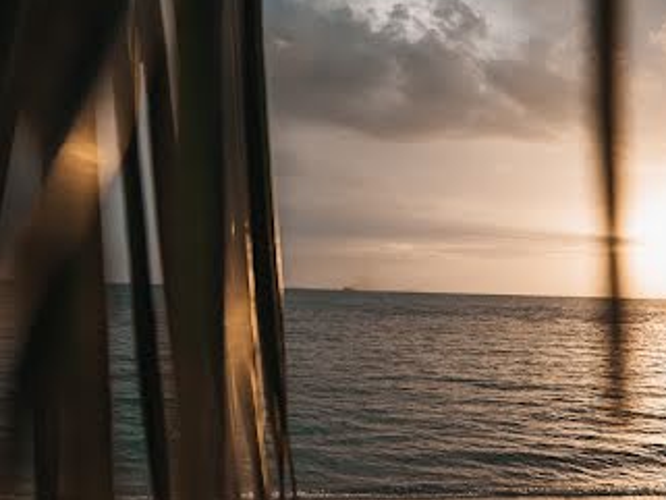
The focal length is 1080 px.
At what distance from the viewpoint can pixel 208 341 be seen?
37 cm

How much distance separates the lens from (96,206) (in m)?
0.37

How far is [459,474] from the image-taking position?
907 inches

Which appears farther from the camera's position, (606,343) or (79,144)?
(606,343)

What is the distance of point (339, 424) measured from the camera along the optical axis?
30.0 meters

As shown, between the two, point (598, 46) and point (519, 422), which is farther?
point (519, 422)

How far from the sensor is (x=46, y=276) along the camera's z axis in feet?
1.18

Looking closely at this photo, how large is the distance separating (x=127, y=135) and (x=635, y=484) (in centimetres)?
2275

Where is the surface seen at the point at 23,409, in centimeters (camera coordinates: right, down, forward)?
(-10, 5, 37)

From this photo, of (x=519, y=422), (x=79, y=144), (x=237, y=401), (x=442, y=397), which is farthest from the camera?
(x=442, y=397)

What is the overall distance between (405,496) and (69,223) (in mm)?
20660

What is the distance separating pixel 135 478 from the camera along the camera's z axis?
1.22 feet

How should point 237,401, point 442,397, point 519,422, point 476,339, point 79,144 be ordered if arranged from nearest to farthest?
point 79,144 < point 237,401 < point 519,422 < point 442,397 < point 476,339

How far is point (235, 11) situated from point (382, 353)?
54919mm

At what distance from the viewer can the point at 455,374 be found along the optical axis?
1795 inches

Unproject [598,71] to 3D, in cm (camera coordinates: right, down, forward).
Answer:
(11, -7, 43)

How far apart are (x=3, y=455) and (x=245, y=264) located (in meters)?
0.10

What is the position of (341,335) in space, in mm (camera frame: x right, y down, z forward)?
(725, 5121, 68076)

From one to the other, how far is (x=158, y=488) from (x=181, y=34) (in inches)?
7.9

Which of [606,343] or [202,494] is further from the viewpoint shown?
[606,343]

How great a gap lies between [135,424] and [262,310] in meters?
0.08

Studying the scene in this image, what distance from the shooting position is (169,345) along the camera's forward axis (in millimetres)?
388

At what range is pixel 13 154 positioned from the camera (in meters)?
0.37
